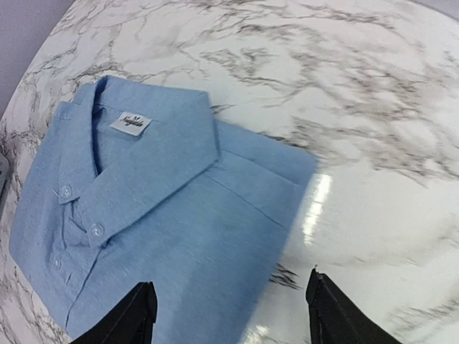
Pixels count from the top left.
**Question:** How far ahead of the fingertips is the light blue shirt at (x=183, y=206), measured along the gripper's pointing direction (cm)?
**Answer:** 7.5 centimetres

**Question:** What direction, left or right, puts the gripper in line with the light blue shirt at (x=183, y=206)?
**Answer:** left

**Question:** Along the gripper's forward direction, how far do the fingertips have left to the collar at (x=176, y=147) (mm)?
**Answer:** 92 millimetres

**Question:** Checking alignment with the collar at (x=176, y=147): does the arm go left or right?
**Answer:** left

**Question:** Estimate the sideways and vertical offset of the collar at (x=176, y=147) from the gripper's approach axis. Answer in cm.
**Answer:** 3.2 centimetres to the left, 3.0 centimetres up

